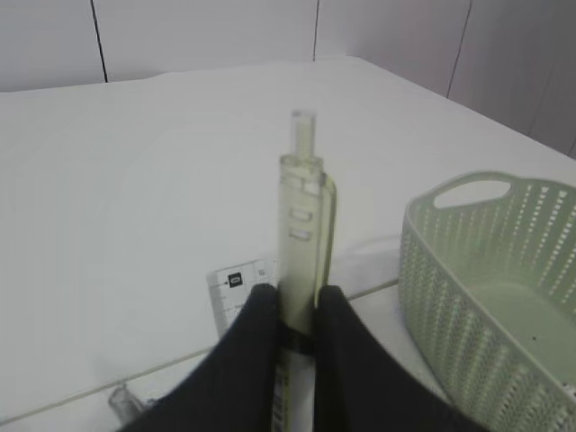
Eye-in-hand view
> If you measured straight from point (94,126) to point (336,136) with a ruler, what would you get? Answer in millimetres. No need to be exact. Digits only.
321
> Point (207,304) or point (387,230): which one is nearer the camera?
point (207,304)
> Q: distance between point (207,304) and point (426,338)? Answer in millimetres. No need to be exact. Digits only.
156
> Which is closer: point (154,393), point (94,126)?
point (154,393)
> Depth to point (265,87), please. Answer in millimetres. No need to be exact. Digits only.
750
